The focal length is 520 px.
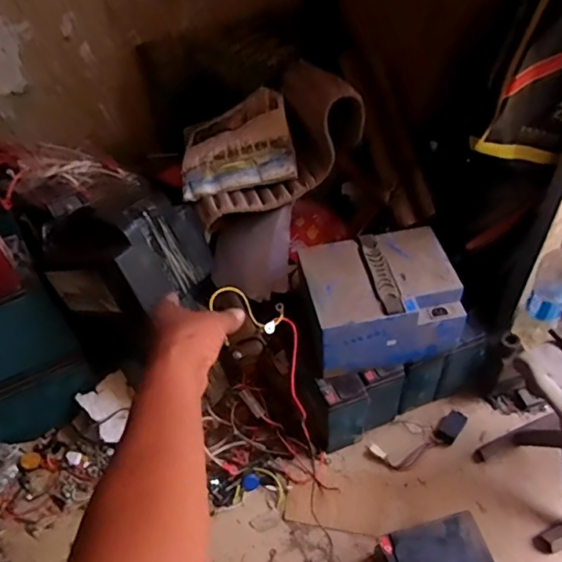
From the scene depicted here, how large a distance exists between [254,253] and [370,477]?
457mm

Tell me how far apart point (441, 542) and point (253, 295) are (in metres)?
0.528

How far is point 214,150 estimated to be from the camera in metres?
1.011

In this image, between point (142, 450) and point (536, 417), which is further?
point (536, 417)

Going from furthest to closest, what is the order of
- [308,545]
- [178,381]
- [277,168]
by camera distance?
[277,168] > [308,545] > [178,381]

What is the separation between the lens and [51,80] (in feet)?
3.997

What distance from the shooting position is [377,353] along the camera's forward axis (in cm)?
81.8

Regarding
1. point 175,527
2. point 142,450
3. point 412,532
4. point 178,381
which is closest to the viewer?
point 175,527

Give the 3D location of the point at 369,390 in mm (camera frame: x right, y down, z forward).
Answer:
(150, 190, 864)

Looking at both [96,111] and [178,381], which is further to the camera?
[96,111]

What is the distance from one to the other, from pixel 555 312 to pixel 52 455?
945 millimetres

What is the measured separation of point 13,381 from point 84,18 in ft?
2.457

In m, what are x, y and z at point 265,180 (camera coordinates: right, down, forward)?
(-0.024, -0.161, 0.941)

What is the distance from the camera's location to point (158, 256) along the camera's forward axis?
768mm

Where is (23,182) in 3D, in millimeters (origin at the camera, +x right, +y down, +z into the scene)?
(-459, -163, 1005)

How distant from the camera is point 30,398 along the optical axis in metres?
0.968

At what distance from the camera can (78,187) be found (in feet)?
3.374

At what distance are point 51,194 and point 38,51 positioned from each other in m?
0.337

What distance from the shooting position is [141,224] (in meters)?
0.752

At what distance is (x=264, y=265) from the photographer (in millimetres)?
966

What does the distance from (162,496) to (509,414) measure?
2.739ft

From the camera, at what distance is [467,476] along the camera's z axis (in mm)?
880

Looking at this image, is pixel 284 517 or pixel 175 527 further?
pixel 284 517
